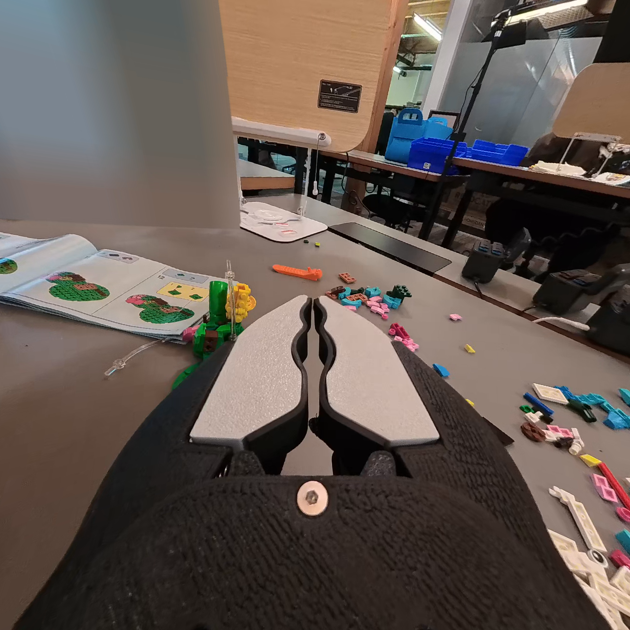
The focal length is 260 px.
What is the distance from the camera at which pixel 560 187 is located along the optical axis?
1237 millimetres

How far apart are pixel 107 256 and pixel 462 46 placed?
4.320 meters

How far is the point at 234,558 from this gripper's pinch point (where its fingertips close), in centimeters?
11.3

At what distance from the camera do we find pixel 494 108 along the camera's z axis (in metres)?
2.916

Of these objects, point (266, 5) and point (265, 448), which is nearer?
point (265, 448)

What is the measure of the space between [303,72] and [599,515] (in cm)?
63.0

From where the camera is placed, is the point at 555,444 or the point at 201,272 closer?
the point at 555,444

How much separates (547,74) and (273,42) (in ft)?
12.201

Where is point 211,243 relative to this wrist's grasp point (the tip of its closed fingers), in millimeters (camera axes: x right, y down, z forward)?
(-170, -109, 290)

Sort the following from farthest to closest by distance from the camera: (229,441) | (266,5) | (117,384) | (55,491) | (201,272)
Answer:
(266,5)
(201,272)
(117,384)
(55,491)
(229,441)

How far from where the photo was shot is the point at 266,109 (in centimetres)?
45.7

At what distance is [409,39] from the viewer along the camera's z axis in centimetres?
423.6

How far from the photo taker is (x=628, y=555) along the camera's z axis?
0.513 feet

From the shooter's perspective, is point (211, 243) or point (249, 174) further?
point (249, 174)

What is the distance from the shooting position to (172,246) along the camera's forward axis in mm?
405

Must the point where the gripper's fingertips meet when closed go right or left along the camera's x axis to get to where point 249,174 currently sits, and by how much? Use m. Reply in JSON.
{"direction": "left", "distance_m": 0.177}

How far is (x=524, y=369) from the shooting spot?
28.3cm

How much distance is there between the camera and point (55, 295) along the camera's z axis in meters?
0.264

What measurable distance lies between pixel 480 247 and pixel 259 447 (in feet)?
1.625

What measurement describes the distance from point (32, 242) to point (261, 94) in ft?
1.342

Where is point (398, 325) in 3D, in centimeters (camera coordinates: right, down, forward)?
(9.6, 1.2, 30.5)

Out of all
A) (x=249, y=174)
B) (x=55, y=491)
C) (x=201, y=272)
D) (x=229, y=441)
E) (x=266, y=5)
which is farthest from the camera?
(x=249, y=174)

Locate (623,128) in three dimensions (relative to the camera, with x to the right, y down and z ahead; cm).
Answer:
(119.2, -72.2, 102.1)

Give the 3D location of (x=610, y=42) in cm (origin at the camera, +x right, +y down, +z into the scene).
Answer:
(105.9, -97.4, 94.6)

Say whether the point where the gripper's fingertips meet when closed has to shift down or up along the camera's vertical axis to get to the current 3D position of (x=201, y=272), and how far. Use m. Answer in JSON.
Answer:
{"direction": "up", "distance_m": 0.048}

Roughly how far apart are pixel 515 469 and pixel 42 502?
0.705ft

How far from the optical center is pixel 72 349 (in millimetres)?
222
